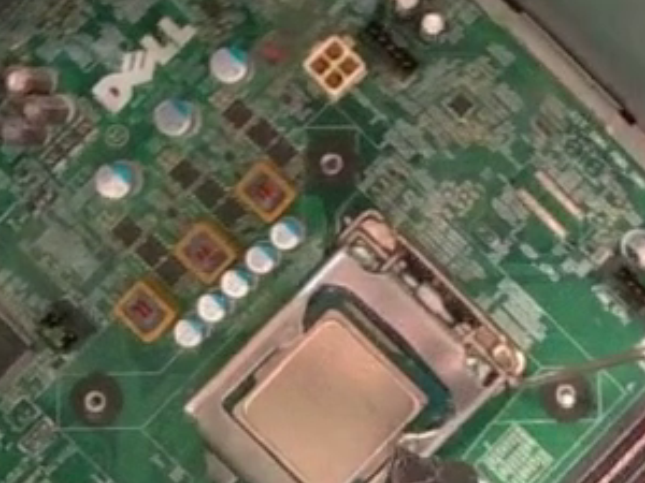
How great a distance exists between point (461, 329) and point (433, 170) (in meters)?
0.037

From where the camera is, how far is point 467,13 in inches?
7.59

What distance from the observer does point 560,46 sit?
0.656 ft

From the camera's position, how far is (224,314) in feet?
0.647

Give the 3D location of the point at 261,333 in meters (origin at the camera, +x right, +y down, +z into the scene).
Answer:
(-0.013, 0.020, 0.194)

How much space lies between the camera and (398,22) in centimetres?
19.0

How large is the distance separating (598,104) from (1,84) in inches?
5.51

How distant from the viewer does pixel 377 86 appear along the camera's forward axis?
19.5 cm

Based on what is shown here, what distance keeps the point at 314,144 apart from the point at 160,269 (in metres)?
0.045

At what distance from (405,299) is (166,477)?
0.068 meters

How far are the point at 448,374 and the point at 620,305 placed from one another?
0.142 ft

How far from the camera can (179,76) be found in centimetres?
19.6

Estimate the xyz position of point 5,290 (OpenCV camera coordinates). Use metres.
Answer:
(-0.072, 0.011, 0.201)

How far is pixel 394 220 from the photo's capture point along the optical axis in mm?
197

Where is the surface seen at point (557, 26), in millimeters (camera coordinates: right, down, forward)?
(56, -51, 194)

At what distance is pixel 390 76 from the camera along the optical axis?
193 mm

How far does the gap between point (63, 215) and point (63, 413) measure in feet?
0.148

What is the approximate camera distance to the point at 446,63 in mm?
193
